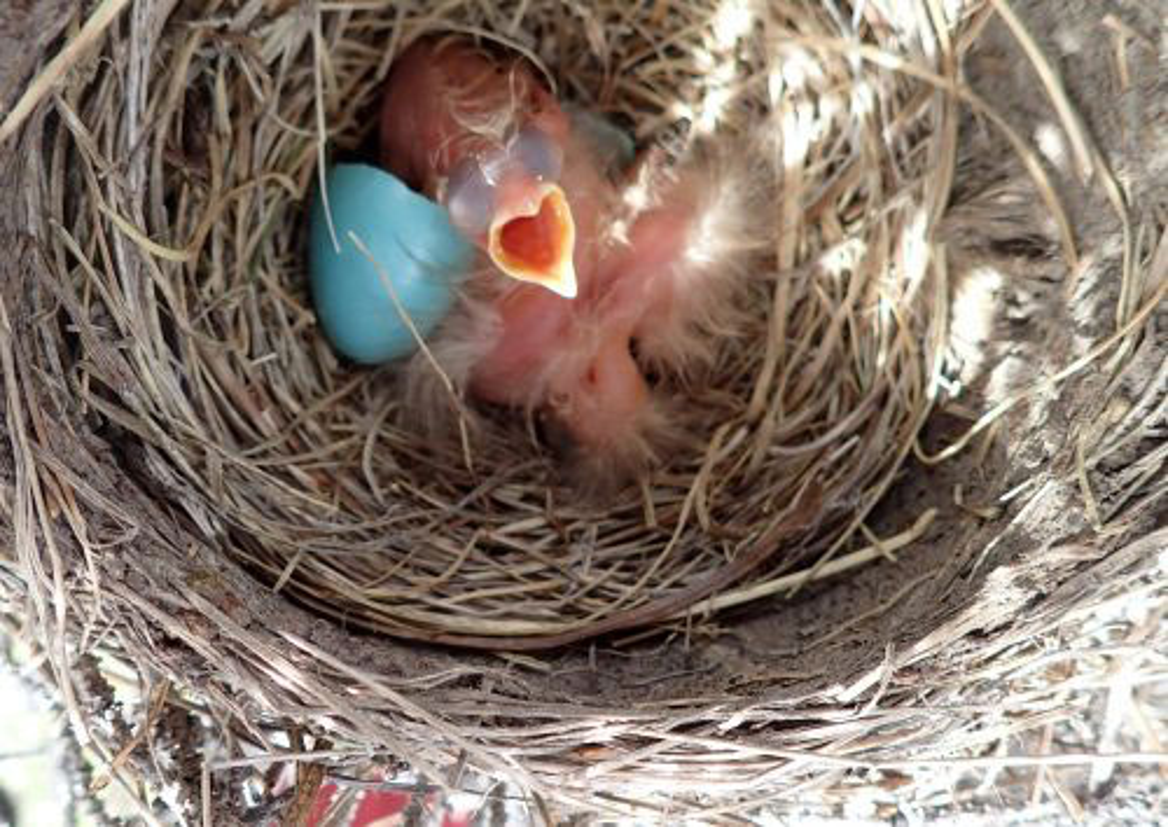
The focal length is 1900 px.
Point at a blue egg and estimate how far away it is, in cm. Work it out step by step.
Pixel: (395, 255)
Edge pixels: (370, 167), (393, 358)
Size in the image = √((393 - 370)² + (358 - 167)²) = 192 px
Real size ≈ 2.1 cm
Distance from the camera = focal length × real size / size in the image = 1900 × 2.1 / 192 = 20.8 cm
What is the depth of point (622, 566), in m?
0.208
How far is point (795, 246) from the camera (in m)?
0.215
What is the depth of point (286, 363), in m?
0.208
